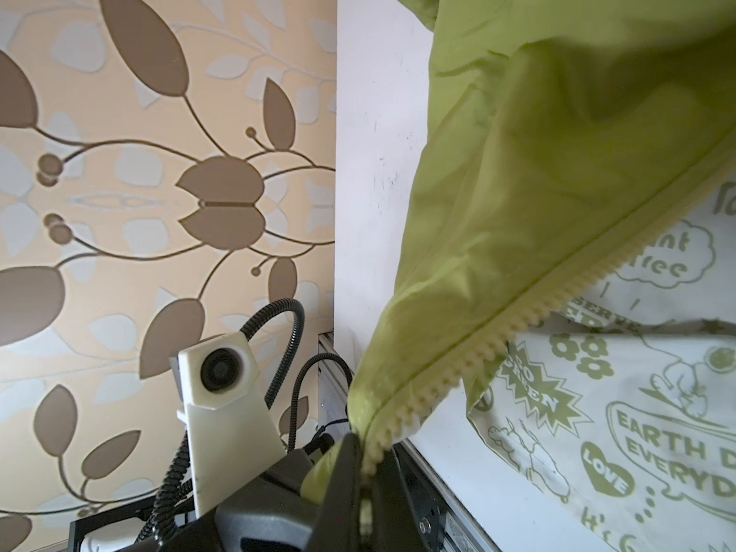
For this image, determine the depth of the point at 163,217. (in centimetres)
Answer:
Around 51.9 centimetres.
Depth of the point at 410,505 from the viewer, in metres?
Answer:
Looks like 0.067 metres.
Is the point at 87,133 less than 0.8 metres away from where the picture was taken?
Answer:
yep
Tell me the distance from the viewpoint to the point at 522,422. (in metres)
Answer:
The camera is 0.248 metres from the point at 522,422.
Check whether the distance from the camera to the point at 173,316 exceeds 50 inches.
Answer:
nope
